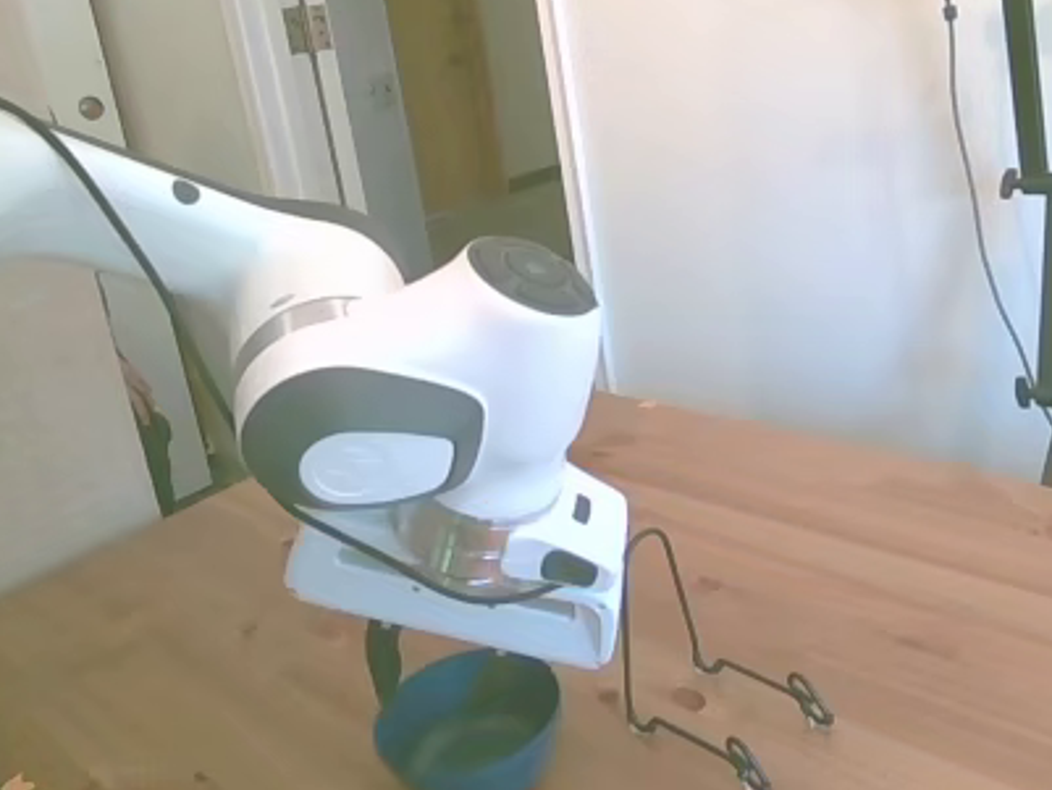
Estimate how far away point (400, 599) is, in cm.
59.9
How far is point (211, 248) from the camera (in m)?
0.524
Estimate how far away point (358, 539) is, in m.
0.580
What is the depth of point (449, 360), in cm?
48.0
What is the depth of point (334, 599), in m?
0.603
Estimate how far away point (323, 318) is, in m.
0.479
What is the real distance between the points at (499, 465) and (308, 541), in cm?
14.5
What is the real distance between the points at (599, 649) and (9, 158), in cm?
40.2
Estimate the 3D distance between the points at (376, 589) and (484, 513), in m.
0.115
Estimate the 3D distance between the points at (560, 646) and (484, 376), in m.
0.211
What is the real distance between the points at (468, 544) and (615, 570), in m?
0.082
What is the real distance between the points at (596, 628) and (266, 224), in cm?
29.3
